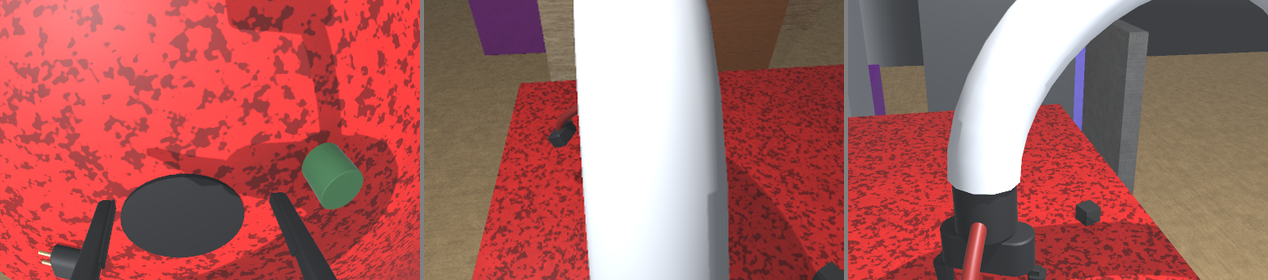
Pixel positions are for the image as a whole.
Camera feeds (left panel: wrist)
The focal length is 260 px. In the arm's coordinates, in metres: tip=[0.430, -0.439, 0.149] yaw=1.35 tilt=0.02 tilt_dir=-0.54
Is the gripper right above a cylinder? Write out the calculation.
Cylinder: at (331, 176)
Where the gripper would land: (187, 140)
Offset right in the image ≈ 0.094 m
Offset up in the image ≈ -0.013 m
Image right, in the arm's axes = (cos(yaw), sin(yaw)) = (cos(1.35), sin(1.35)) = (0.219, 0.976)
Image up, in the arm's axes = (-sin(yaw), cos(yaw)) = (-0.976, 0.219)
Move = offset right · image right + offset up · image up = 0.094 · (0.219, 0.976) + (-0.013) · (-0.976, 0.219) = (0.033, 0.089) m
Target = tip + move = (0.430, -0.439) + (0.033, 0.089) = (0.463, -0.350) m
Distance to move = √(0.033² + 0.089²) = 0.095 m
Lined up (within 0.02 m)? 0.095 ≥ 0.02, so no
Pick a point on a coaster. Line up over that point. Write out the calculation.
Coaster: at (182, 215)
Where the gripper would land: (187, 140)
Offset right in the image ≈ -0.005 m
Offset up in the image ≈ -0.067 m
Image right, in the arm's axes = (cos(yaw), sin(yaw)) = (cos(1.35), sin(1.35)) = (0.219, 0.976)
Image up, in the arm's axes = (-sin(yaw), cos(yaw)) = (-0.976, 0.219)
Move = offset right · image right + offset up · image up = -0.005 · (0.219, 0.976) + (-0.067) · (-0.976, 0.219) = (0.064, -0.020) m
Target = tip + move = (0.430, -0.439) + (0.064, -0.020) = (0.494, -0.459) m
Distance to move = √(0.064² + (-0.020)²) = 0.067 m
Lined up already (within 0.02 m)? 0.067 ≥ 0.02, so no
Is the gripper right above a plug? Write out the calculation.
Plug: at (62, 260)
Where the gripper would land: (187, 140)
Offset right in the image ≈ -0.117 m
Offset up in the image ≈ -0.118 m
Image right, in the arm's axes = (cos(yaw), sin(yaw)) = (cos(1.35), sin(1.35)) = (0.219, 0.976)
Image up, in the arm's axes = (-sin(yaw), cos(yaw)) = (-0.976, 0.219)
Move = offset right · image right + offset up · image up = -0.117 · (0.219, 0.976) + (-0.118) · (-0.976, 0.219) = (0.090, -0.140) m
Target = tip + move = (0.430, -0.439) + (0.090, -0.140) = (0.520, -0.579) m
Distance to move = √(0.090² + (-0.140)²) = 0.166 m
Lined up (within 0.02 m)? 0.166 ≥ 0.02, so no
